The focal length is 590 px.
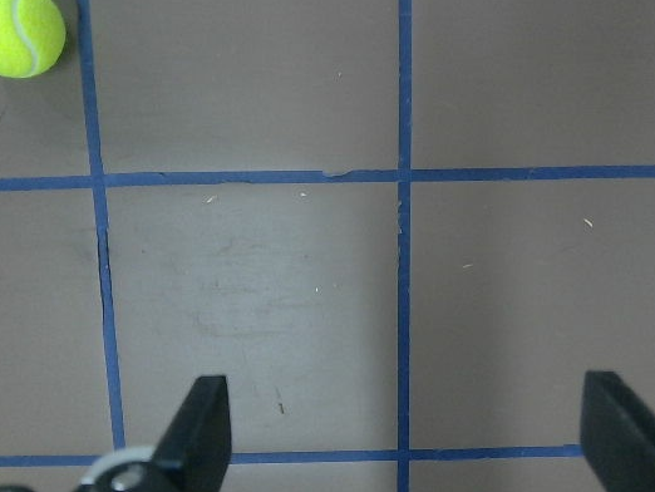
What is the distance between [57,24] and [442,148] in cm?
28.9

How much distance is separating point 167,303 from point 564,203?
0.325 meters

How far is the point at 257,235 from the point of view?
0.467m

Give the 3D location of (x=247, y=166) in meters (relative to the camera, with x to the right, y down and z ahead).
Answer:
(-0.061, -0.062, 0.458)

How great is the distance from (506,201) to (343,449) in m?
0.247

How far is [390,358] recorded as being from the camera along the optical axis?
481 millimetres

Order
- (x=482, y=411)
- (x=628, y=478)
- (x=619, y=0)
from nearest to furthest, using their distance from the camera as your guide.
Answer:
1. (x=628, y=478)
2. (x=619, y=0)
3. (x=482, y=411)

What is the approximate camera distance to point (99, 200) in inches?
18.42

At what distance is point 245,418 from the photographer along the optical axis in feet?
1.627

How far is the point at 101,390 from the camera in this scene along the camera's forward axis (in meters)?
0.496

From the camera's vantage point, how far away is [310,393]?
1.606 ft

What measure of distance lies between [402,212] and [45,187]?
0.277 meters

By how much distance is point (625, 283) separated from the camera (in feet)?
1.514

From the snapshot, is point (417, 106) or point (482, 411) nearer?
point (417, 106)

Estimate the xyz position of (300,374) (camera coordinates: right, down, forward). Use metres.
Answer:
(-0.022, 0.106, 0.487)

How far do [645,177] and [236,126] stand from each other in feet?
1.052

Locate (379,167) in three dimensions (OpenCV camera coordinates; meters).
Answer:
(0.040, -0.061, 0.454)

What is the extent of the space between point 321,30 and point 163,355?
0.286m

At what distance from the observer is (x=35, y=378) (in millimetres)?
497

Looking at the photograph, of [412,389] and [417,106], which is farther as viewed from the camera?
[412,389]

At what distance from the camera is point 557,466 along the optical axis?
49.2 centimetres

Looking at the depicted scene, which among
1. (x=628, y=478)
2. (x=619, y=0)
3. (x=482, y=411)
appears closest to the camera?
(x=628, y=478)

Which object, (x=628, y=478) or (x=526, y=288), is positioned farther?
(x=526, y=288)
